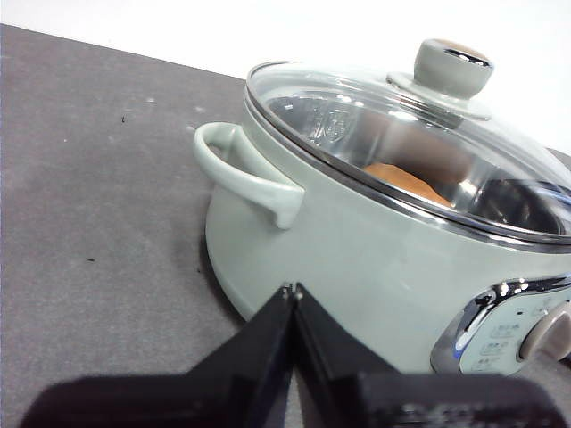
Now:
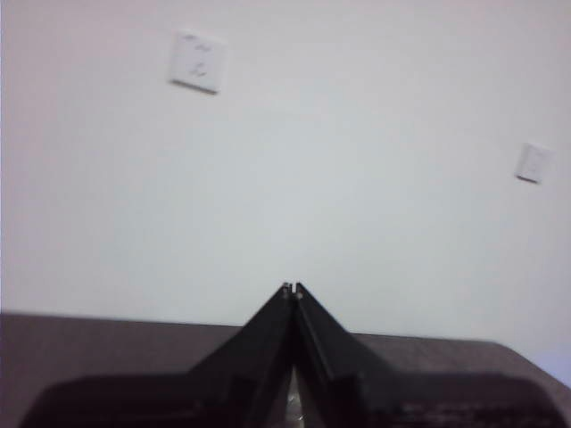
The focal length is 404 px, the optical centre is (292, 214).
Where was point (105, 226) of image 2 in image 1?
out of view
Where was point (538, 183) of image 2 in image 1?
out of view
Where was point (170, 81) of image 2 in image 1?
out of view
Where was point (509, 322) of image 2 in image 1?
out of view
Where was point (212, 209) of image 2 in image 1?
out of view
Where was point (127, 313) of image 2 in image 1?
[155, 54]
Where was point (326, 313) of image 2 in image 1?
on the gripper
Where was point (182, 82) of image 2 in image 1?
out of view
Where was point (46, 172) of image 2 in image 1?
out of view
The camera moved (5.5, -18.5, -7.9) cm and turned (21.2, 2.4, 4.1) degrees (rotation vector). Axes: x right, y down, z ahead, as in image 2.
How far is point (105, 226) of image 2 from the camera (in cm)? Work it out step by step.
In image 1: out of view, so can't triangulate
Estimated depth ~ 75.7 cm
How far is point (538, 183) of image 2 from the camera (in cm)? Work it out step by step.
In image 1: out of view, so can't triangulate
Estimated depth ~ 101.9 cm
